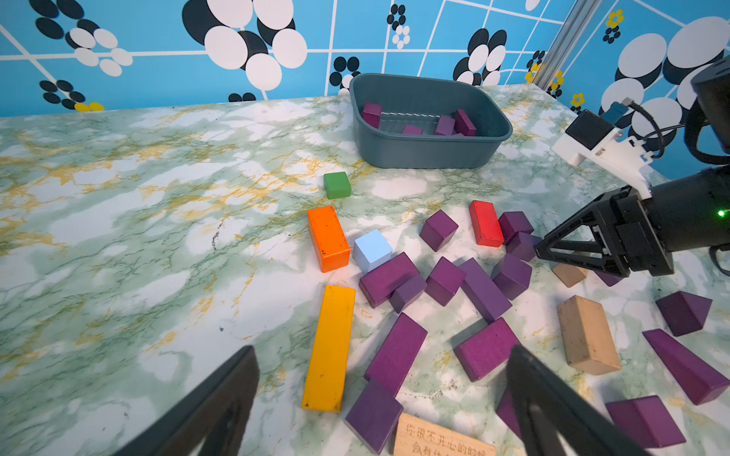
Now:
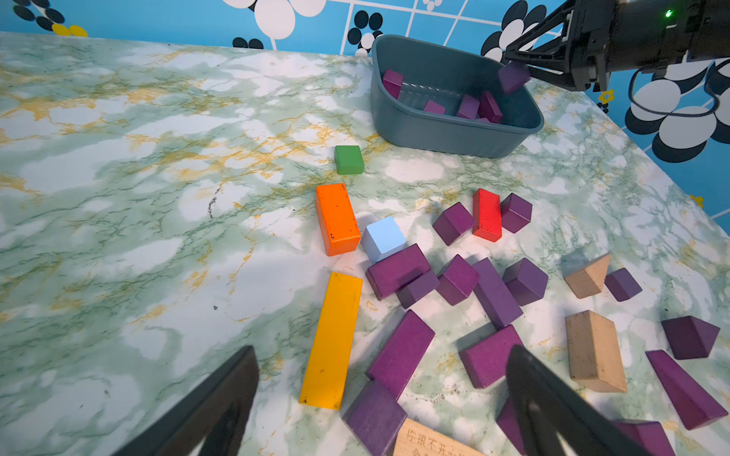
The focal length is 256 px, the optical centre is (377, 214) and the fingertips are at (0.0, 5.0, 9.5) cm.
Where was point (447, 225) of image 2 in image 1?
[431, 232]
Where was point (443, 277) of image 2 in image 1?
[431, 280]
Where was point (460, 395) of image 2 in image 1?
[458, 390]
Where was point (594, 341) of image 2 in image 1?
[583, 323]
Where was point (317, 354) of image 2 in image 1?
[316, 361]
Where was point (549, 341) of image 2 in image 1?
[542, 331]
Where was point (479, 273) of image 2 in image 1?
[466, 273]
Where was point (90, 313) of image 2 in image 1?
[110, 344]
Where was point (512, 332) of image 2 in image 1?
[502, 324]
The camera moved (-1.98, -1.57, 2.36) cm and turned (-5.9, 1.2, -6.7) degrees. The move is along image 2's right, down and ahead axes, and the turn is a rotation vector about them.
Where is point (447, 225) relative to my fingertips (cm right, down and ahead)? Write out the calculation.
In image 1: (431, 232)
Lens distortion: small
With the camera's turn undone = (431, 232) rotated by (5.9, -1.2, 6.7) degrees = (424, 211)
Parallax in x = 424 - 447 = -23 px
Pixels from centre = 424 - 377 = 47 px
Depth = (focal length * move right - pixels from centre * move ahead) / parallax = (256 * (-1.98) - 47 * 2.36) / (-23) = (-506.88 - 110.92) / (-23) = -617.8 / (-23) = 26.9 cm
Right of the camera = (x - centre x) * depth / focal length = (447 - 377) * 26.9 / 256 = 7.4 cm
Down from the camera = (y - centre y) * depth / focal length = (225 - 214) * 26.9 / 256 = 1.2 cm
Offset = (right, down, depth) - fingertips = (7.4, 1.2, 26.9) - (0.0, 5.0, 9.5) = (7.4, -3.8, 17.4) cm
Is that point where the fingertips would close? no
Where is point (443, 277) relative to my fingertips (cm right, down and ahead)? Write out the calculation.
In image 1: (431, 280)
Lens distortion: small
With the camera's turn undone = (431, 280) rotated by (5.9, -1.2, 6.7) degrees = (418, 258)
Parallax in x = 418 - 443 = -25 px
Pixels from centre = 418 - 377 = 41 px
Depth = (focal length * move right - pixels from centre * move ahead) / parallax = (256 * (-1.98) - 41 * 2.36) / (-25) = (-506.88 - 96.76) / (-25) = -603.64 / (-25) = 24.1 cm
Right of the camera ~ 6.3 cm
Down from the camera ~ 5.7 cm
Offset = (right, down, depth) - fingertips = (6.3, 5.7, 24.1) - (0.0, 5.0, 9.5) = (6.3, 0.7, 14.6) cm
Is that point where the fingertips would close? no
